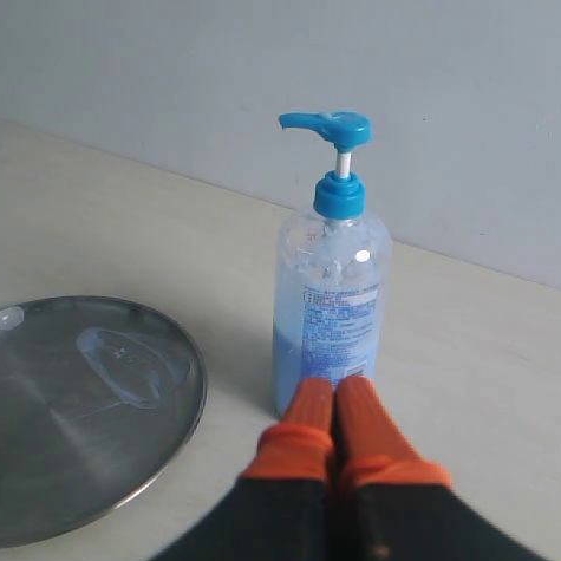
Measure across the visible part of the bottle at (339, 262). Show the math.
Physical size ~ 8.1 cm
Edge pixels: (276, 261), (388, 264)
Size in pixels = sqrt((388 - 276)**2 + (264 - 261)**2) = 112 px
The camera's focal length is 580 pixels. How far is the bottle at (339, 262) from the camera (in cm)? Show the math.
Distance from the camera = focal length * physical size / size in pixels = 580 * 8.1 / 112 = 41.9 cm
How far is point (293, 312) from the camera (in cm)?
42.4
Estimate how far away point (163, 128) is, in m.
0.822
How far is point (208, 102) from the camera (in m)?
0.768
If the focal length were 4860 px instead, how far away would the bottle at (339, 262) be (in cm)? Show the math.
Distance from the camera = focal length * physical size / size in pixels = 4860 * 8.1 / 112 = 351.5 cm
